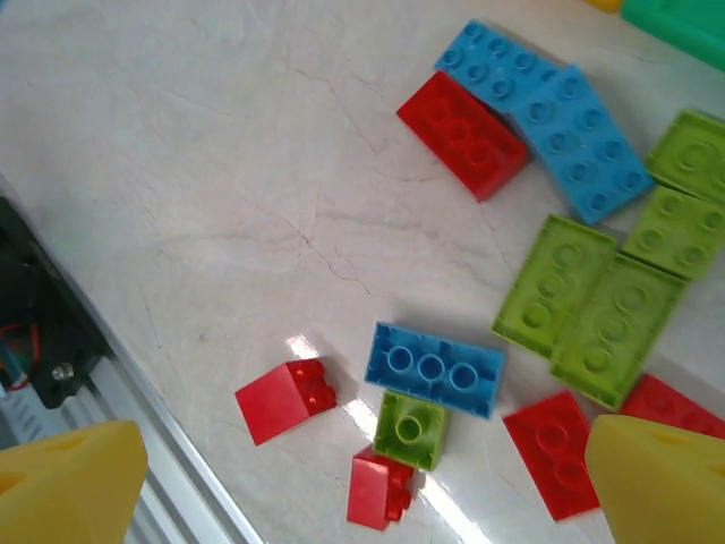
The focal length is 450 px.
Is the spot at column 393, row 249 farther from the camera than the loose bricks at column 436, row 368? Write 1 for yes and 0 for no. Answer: 1
